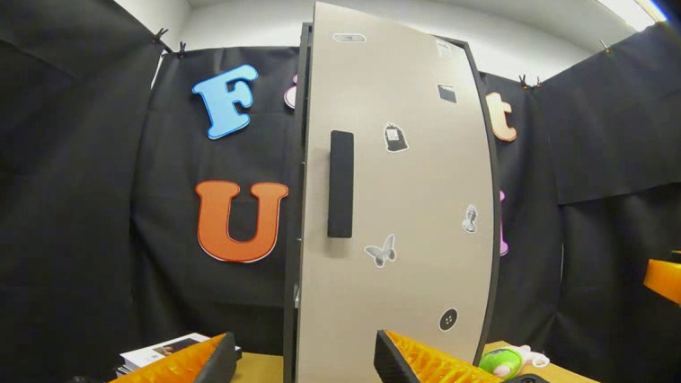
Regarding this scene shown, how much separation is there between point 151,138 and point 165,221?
359 mm

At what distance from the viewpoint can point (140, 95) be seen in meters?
0.817

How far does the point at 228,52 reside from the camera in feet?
3.509

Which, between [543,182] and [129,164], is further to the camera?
[543,182]

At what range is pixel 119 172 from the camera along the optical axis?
2.392 feet

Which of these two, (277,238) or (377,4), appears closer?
(277,238)

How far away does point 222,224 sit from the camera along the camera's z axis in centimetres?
82.3

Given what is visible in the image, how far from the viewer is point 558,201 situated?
920 millimetres

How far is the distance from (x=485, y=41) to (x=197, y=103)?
1.493m

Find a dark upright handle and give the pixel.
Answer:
(341, 183)

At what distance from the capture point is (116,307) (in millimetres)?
622

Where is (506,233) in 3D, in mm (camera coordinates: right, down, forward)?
(607, 159, 914)

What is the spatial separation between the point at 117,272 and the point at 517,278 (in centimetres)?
136.0

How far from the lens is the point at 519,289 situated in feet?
2.810

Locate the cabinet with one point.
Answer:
(293, 244)

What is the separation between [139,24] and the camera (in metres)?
0.758

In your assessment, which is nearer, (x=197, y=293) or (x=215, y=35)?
(x=197, y=293)

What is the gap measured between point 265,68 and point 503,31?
1434mm

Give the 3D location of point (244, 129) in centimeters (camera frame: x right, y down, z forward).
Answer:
(-33.2, -25.5, 95.4)
